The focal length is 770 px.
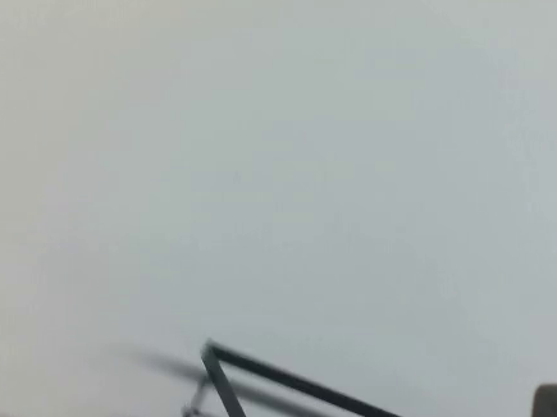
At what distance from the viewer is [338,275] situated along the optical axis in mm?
612

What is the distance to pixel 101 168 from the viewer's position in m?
0.547

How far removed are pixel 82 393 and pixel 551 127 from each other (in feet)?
1.375

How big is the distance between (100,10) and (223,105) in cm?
10.1

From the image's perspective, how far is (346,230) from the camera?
23.63 inches

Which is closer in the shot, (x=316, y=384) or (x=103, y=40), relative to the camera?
(x=103, y=40)

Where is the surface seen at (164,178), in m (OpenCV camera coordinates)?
(-0.082, -0.022, 0.556)

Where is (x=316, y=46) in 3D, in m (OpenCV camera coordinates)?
(0.027, -0.112, 0.541)

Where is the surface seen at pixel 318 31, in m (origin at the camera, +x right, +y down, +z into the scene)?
(0.027, -0.122, 0.537)

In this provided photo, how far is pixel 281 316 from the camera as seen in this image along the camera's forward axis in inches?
24.20

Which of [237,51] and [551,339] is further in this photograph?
[551,339]

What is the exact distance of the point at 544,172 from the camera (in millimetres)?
615

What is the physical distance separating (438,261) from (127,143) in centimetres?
26.5

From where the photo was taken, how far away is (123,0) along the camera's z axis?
1.665 ft

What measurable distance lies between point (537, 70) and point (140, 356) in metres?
0.372

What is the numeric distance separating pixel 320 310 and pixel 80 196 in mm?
208

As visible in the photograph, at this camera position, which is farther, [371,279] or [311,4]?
[371,279]

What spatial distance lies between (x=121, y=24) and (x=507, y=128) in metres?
0.295

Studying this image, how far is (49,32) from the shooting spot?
19.98 inches

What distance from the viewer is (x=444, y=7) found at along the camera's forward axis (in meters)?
0.547

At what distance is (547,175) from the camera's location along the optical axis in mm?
617
